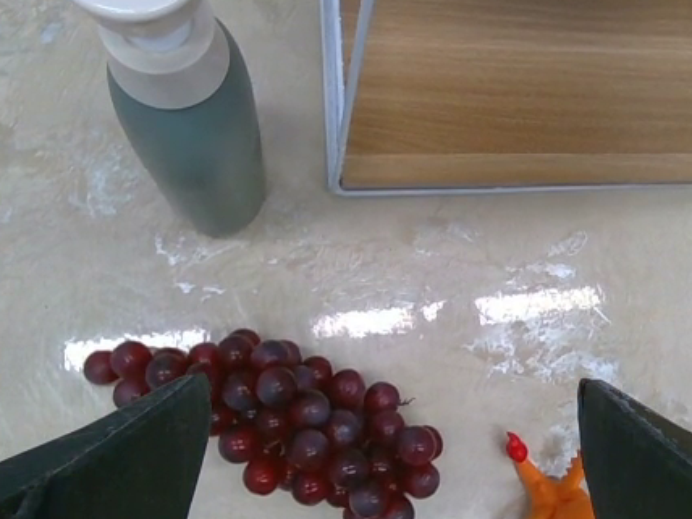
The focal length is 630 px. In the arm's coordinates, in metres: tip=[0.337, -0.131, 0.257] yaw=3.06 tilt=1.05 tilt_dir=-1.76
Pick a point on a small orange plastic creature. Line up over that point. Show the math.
Small orange plastic creature: at (563, 508)
Where the gripper would land: (340, 405)
Error right in the image ≈ 0.130 m
Error up in the image ≈ -0.059 m
Image right, in the arm's axes = (cos(yaw), sin(yaw)) = (cos(3.06), sin(3.06)) = (-0.997, 0.082)
Image up, in the arm's axes = (-sin(yaw), cos(yaw)) = (-0.082, -0.997)
Move = error right × image right + error up × image up = 0.130 × (-0.997, 0.082) + (-0.059) × (-0.082, -0.997) = (-0.125, 0.069) m
New position = tip + move = (0.337, -0.131) + (-0.125, 0.069) = (0.212, -0.062) m
Distance to move = √((-0.125)² + 0.069²) = 0.143 m
Already lined up (within 0.02 m)? 0.143 ≥ 0.02, so no
